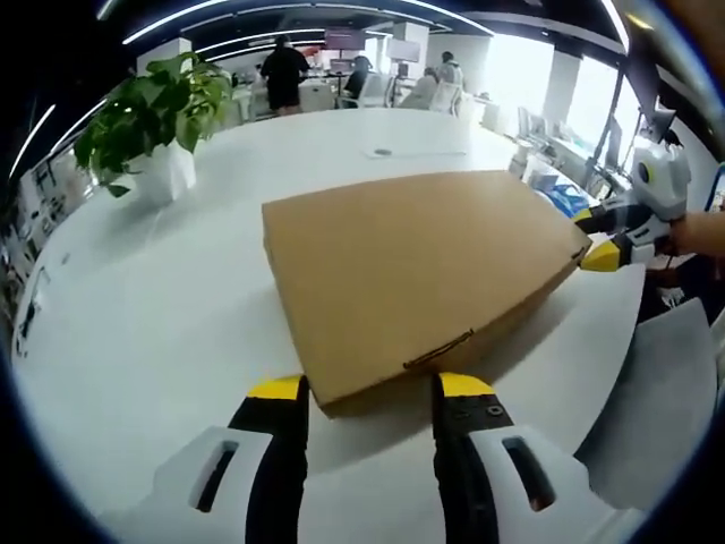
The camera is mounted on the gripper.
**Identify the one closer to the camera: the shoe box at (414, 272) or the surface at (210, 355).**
shoe box at (414, 272)

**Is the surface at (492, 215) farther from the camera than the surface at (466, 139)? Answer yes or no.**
No

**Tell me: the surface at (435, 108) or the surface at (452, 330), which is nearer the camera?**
surface at (452, 330)

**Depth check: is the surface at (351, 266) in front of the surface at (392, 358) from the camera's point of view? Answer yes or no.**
No

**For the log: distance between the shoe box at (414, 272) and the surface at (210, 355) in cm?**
19

